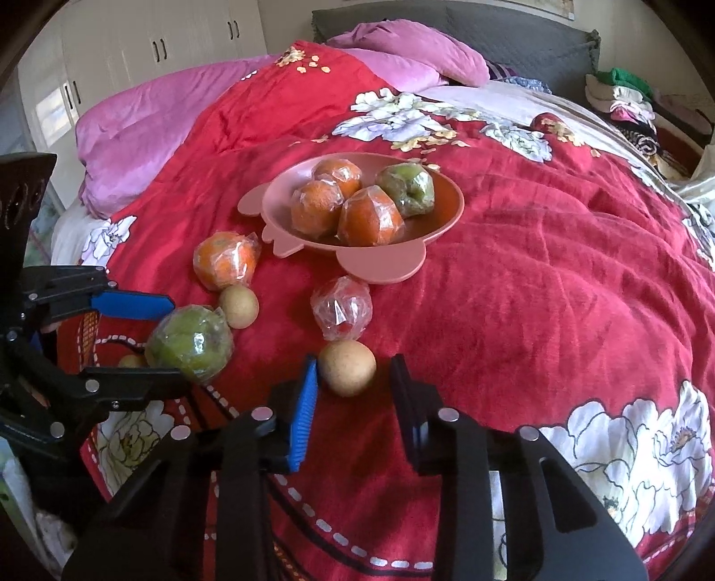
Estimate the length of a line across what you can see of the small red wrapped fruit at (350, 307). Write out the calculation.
Actual size ≈ 2.8 cm
Edges: (313, 316), (372, 303)
Size in the image = √((372 - 313)² + (316 - 303)²) = 60 px
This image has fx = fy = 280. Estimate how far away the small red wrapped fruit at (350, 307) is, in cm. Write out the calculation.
Depth = focal length · actual size / size in the image = 280 · 2.8 / 60 = 13.1 cm
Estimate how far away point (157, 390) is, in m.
0.10
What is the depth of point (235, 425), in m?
0.07
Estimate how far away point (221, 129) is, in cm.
33.5
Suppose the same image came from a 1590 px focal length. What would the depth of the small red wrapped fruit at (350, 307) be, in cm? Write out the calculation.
Depth = focal length · actual size / size in the image = 1590 · 2.8 / 60 = 74.2 cm
